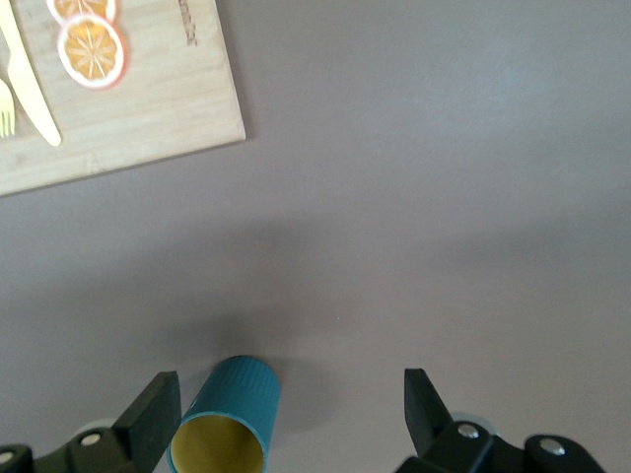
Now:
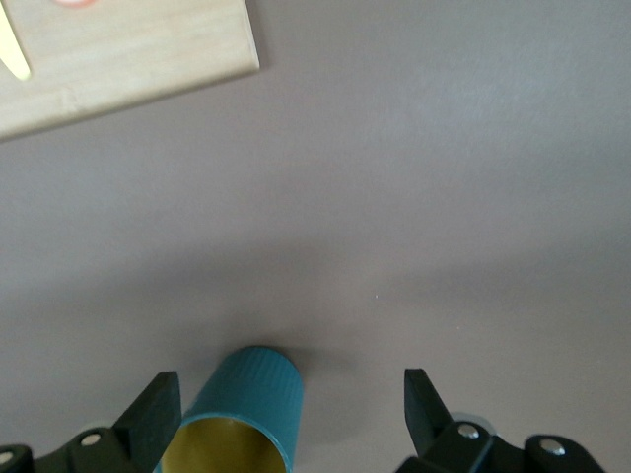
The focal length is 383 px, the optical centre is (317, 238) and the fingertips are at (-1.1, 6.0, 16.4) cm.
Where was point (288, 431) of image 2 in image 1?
[265, 424]
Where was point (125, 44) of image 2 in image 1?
[138, 120]
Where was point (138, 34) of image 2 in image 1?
[149, 113]
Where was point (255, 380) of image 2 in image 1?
[241, 385]
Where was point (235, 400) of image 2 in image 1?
[226, 401]
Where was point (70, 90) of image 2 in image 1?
[93, 154]
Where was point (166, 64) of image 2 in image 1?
[171, 136]
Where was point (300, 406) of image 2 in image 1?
[276, 403]
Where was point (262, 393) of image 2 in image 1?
[246, 395]
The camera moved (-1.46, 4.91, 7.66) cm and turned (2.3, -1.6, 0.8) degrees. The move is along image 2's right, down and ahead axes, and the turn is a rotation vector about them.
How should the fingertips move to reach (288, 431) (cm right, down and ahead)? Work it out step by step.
Same point in image 1: (265, 424)
Lens distortion: small, but the point shifts too little to triangulate reliably
Depth ≈ 24.2 cm
Right of the camera = (x − centre x) × depth / focal length = (288 − 317) × 24.2 / 383 = -1.8 cm
Down from the camera = (y − centre y) × depth / focal length = (431 − 238) × 24.2 / 383 = 12.2 cm
Offset = (right, down, depth) − fingertips = (-1.8, 12.2, 24.2) − (-1.1, 6.0, 16.4) = (-0.7, 6.2, 7.8) cm
Would closing now pinch that exact spot? no
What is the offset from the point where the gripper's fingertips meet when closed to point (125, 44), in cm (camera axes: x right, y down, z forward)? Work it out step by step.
Same point in image 1: (138, 120)
Lens distortion: small
With the camera's turn undone = (138, 120) rotated by (-2.3, 1.6, -0.8) degrees = (151, 140)
Disparity in y = 140 − 44 = 96 px
Pixels from centre = 140 − 238 = -98 px
Depth = (focal length × move down − pixels from centre × move ahead) / disparity = (383 × 4.91 − (-98) × 7.66) / 96 = (1880.53 − (-750.68)) / 96 = 2631.21 / 96 = 27.4 cm
Right of the camera ≈ -13.9 cm
Down from the camera ≈ -14.0 cm
Offset = (right, down, depth) − fingertips = (-13.9, -14.0, 27.4) − (-1.1, 6.0, 16.4) = (-12.8, -20.0, 11.0) cm
Would closing now pinch that exact spot? no
